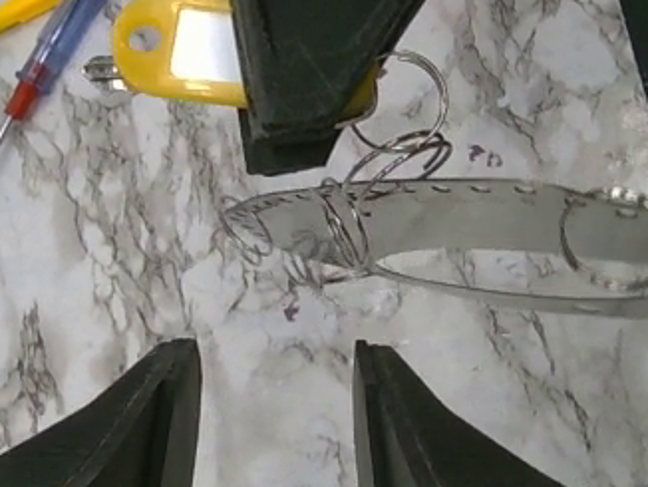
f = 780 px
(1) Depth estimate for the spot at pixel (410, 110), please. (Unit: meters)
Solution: The spot at pixel (410, 110) sits about 0.457 meters away.
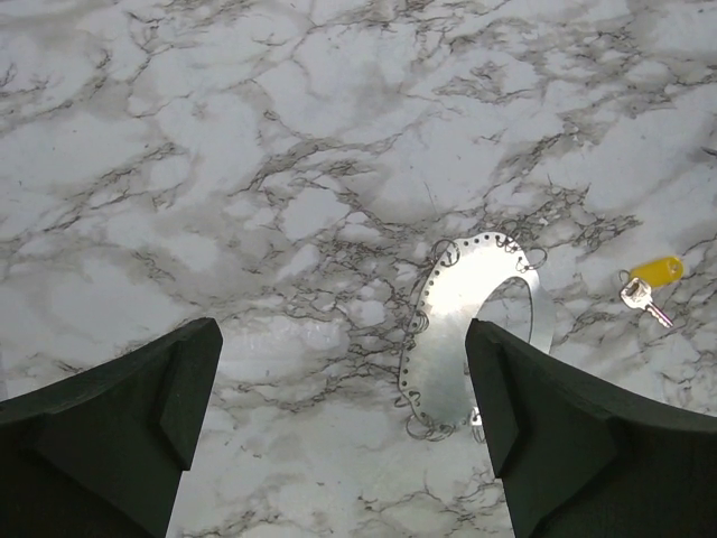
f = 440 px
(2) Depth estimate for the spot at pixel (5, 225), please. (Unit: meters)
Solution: The spot at pixel (5, 225) sits about 0.356 meters away.
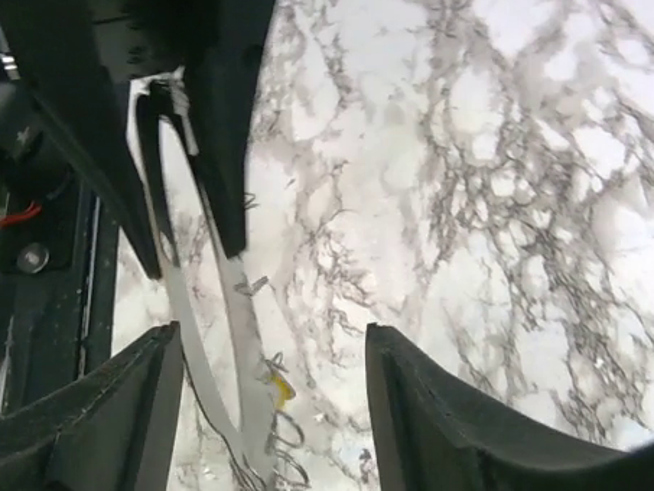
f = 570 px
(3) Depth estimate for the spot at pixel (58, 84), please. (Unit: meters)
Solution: The spot at pixel (58, 84) sits about 0.153 meters away.
